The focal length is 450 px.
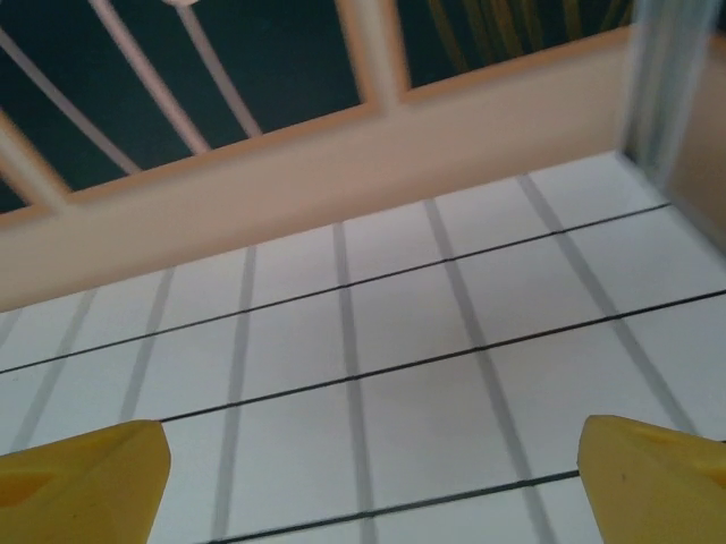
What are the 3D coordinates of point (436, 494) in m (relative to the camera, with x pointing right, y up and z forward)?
(0.045, -0.135, 0.276)

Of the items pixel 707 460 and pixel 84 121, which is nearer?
pixel 707 460

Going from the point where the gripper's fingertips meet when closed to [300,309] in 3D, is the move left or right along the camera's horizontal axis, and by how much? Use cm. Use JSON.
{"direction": "left", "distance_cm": 5.9}

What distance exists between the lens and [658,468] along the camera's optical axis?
0.068 meters

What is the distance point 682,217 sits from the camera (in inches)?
15.38

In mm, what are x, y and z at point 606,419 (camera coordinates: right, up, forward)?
(46, -27, 84)

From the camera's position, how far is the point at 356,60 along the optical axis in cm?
39.3

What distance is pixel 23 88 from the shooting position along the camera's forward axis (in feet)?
1.236

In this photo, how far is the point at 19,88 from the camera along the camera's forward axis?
0.376m

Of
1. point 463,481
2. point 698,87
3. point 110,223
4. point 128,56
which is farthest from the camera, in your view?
point 110,223

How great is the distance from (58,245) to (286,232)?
0.817 feet

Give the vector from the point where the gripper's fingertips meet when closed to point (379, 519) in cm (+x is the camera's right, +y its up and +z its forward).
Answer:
(0.8, -11.5, 18.1)

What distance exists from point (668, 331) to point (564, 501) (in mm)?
144

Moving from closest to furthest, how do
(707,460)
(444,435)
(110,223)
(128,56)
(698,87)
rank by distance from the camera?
(707,460), (444,435), (128,56), (698,87), (110,223)

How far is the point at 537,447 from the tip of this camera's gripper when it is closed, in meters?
0.228

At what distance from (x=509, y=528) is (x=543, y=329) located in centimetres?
14.3

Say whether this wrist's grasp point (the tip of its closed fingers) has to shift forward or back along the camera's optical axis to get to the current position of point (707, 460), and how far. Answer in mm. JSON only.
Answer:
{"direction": "back", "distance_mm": 24}

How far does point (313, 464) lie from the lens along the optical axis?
12.16 inches

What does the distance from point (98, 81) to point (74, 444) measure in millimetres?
399

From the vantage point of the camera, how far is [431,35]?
0.386 metres

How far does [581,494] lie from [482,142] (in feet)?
1.097

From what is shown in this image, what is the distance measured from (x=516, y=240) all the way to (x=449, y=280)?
74 millimetres

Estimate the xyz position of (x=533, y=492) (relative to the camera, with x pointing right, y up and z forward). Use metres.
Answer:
(0.101, -0.128, 0.263)

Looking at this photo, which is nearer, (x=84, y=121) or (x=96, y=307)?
(x=84, y=121)

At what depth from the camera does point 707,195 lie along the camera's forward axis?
15.61 inches

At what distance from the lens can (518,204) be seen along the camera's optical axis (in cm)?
43.6

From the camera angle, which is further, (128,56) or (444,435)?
(128,56)
